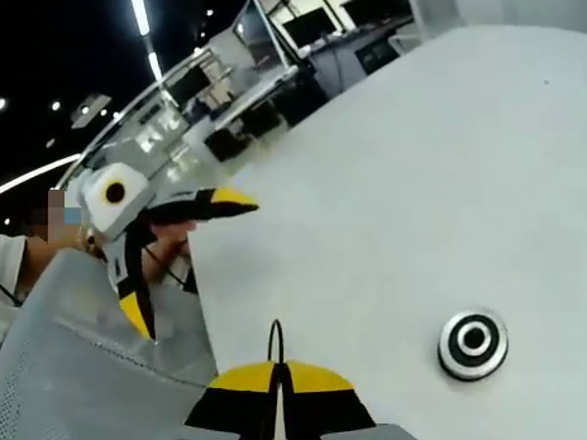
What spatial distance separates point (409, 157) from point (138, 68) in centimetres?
500.4

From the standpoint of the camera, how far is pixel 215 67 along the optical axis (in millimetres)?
4311

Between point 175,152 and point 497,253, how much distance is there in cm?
533.0

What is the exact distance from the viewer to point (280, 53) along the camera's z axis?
22.46 inches

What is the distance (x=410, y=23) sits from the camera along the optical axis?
1.613 m

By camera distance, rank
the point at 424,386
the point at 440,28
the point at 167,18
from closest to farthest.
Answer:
the point at 424,386, the point at 440,28, the point at 167,18

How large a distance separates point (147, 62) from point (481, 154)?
509.6 cm

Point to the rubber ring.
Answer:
(275, 339)

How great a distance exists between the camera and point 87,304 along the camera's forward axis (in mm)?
202

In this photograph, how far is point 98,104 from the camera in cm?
337.5

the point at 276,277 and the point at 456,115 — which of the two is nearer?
the point at 276,277

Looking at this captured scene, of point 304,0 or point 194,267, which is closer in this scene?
point 194,267

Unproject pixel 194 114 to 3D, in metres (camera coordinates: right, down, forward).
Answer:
(-1.378, -1.499, 3.366)

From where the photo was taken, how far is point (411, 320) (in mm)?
160

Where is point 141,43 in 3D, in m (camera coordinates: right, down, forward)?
(-2.290, -2.758, 2.944)

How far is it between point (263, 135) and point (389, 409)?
365.3cm

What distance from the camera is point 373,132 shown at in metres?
0.385

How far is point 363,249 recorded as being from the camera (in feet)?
0.761
